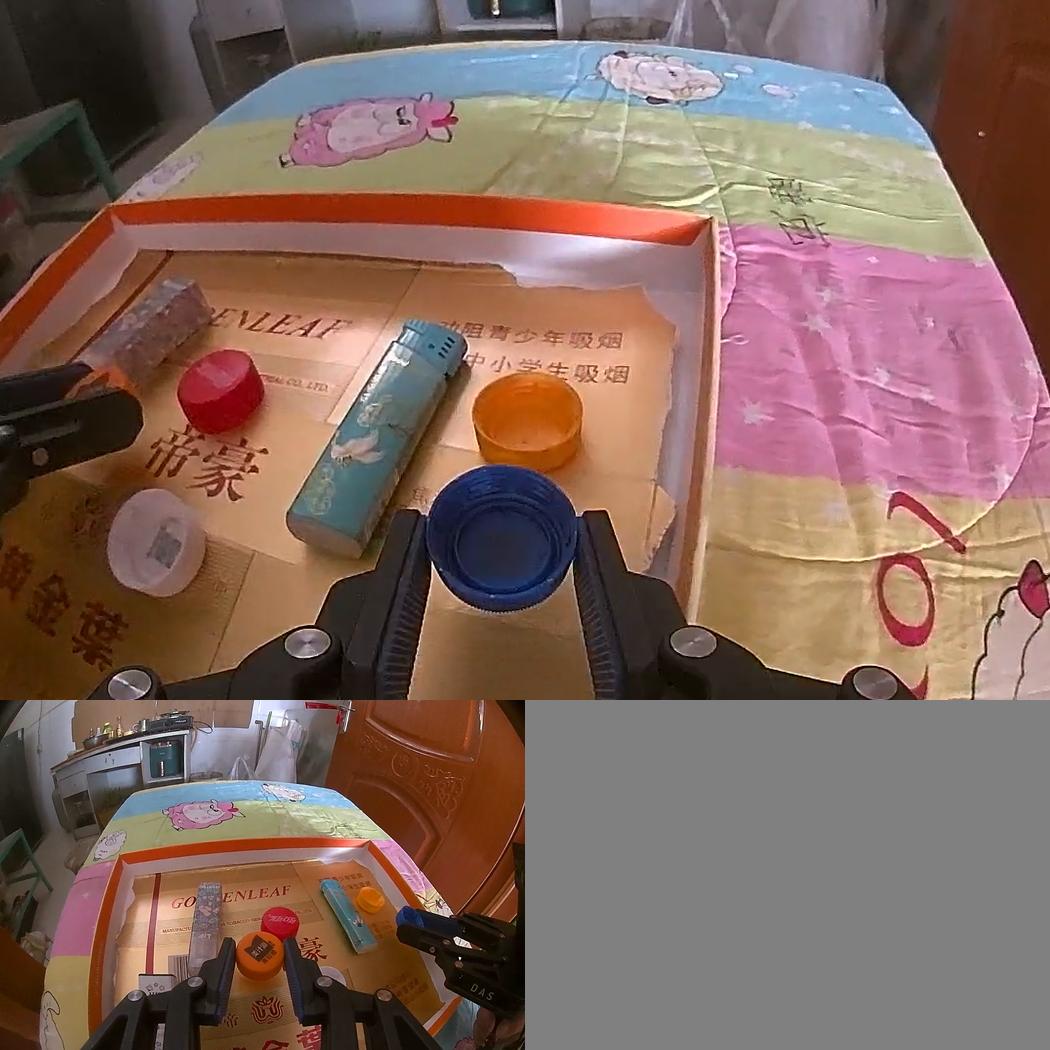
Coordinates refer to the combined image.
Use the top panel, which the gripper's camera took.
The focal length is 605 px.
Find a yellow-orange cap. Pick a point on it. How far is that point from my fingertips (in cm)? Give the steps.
Where the fingertips would meet: at (511, 539), depth: about 12.9 cm
Yellow-orange cap: at (527, 421), depth: about 16.8 cm
Ahead = object depth - fingertip depth = 16.8 - 12.9 = 3.9 cm
Right of the fingertips: about 0.5 cm
Down from the fingertips: about -2.3 cm
Straight-line distance = sqrt(ahead^2 + right^2 + down^2) = sqrt(3.9^2 + 0.5^2 + (-2.3)^2) = 4.6 cm
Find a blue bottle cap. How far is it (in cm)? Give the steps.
Pixel: (504, 539)
Opposite edges: (502, 464), (502, 613)
Size in the image = 613 - 464 = 149 px
True size: about 3.1 cm
Depth = focal length * true size / size in the image = 605 * 3.1 / 149 = 12.6 cm
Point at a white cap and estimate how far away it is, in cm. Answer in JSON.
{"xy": [159, 553], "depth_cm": 14.4}
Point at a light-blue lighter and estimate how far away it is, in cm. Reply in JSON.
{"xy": [376, 432], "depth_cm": 16.5}
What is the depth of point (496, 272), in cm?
23.0
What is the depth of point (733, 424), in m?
0.176
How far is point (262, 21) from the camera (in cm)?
151.5
